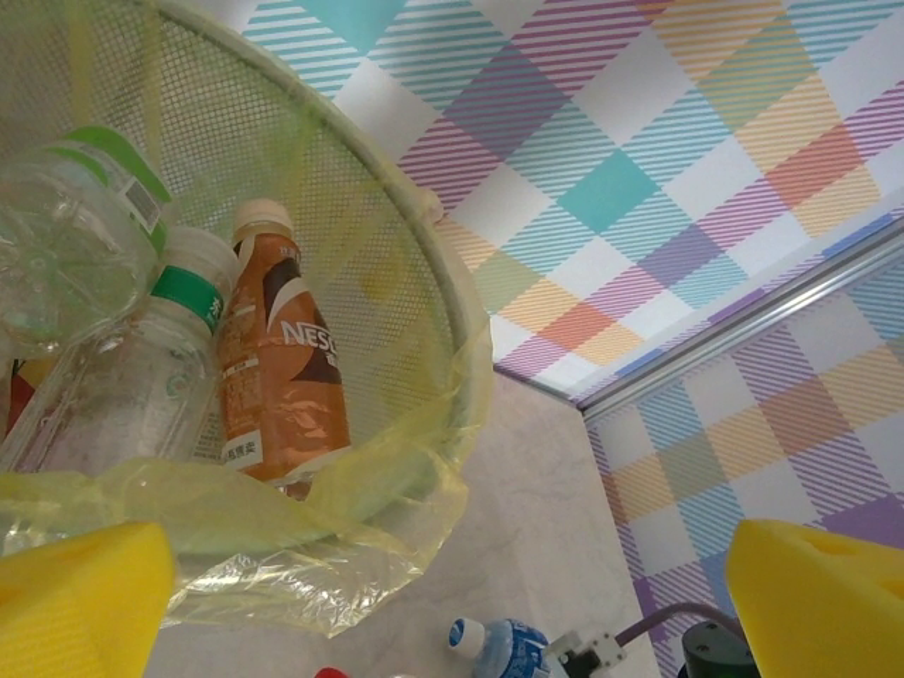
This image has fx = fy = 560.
(1) to line up with the brown bottle, should the gripper go left or right?
Solution: Left
(2) Work out the camera-relative left/right, up/down and forward/back move that takes the brown bottle at x=283, y=370 to the spot where the bin at x=459, y=353 is.
Solution: 3.1 inches right; 0.3 inches up; 0.9 inches forward
